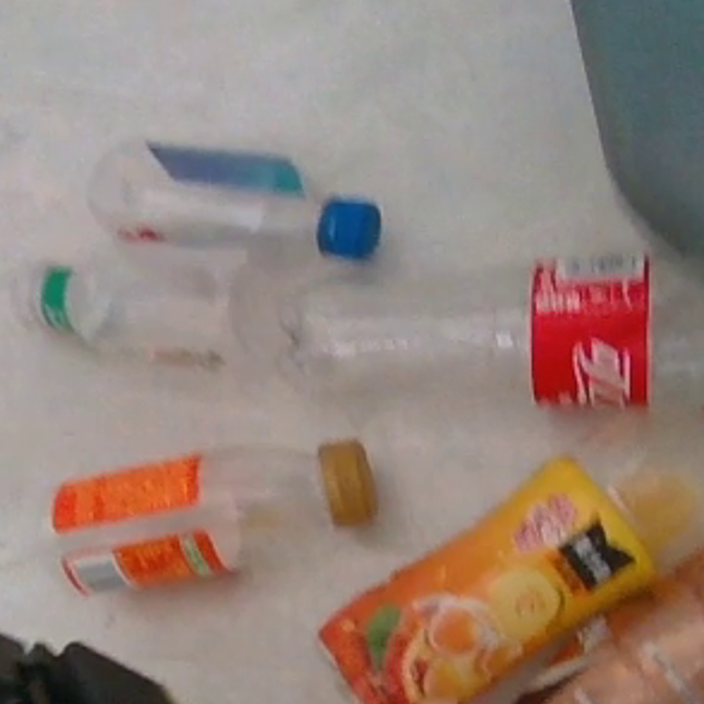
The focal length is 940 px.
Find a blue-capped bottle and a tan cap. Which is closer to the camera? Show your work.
Blue-capped bottle: pixel (161, 192), depth ≈ 51.2 cm
Tan cap: pixel (341, 460), depth ≈ 42.6 cm
Depths: 42.6 < 51.2
Answer: tan cap
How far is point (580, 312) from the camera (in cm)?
38.1
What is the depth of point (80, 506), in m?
0.45
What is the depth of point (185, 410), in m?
0.52
